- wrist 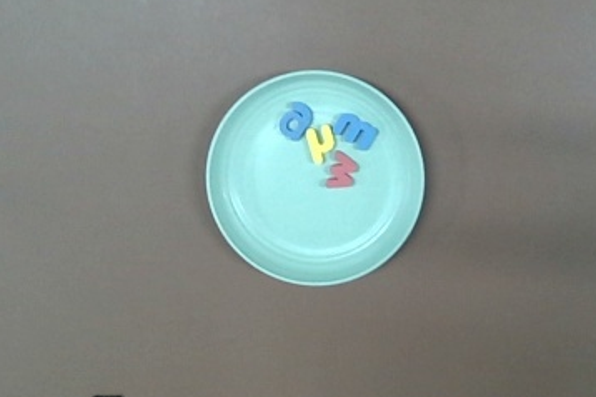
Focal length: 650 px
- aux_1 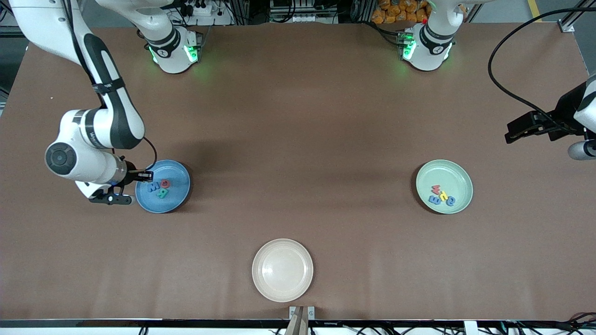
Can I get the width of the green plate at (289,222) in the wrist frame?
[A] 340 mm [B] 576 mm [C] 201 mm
[C]
